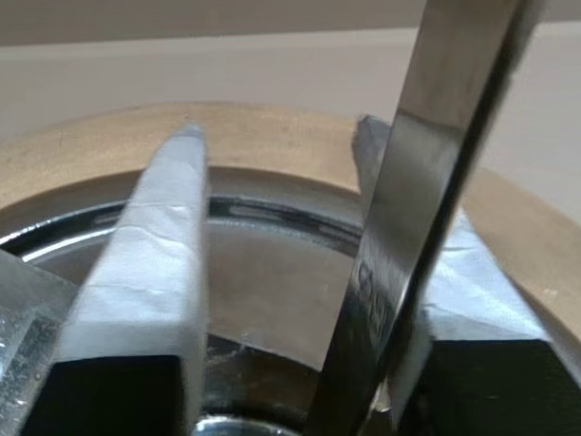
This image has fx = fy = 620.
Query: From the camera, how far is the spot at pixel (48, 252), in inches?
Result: 7 inches
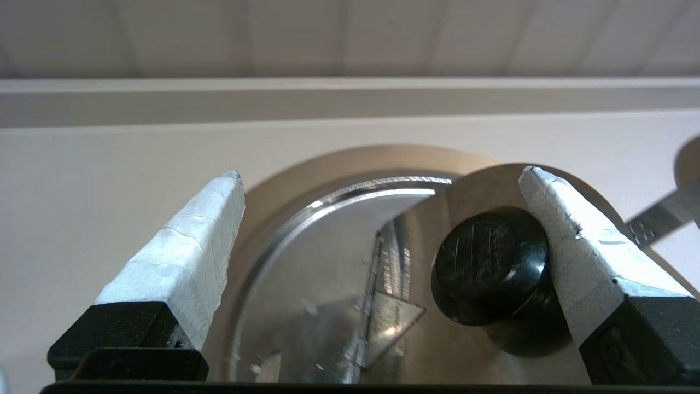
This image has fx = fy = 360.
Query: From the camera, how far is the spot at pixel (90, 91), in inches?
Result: 11 inches
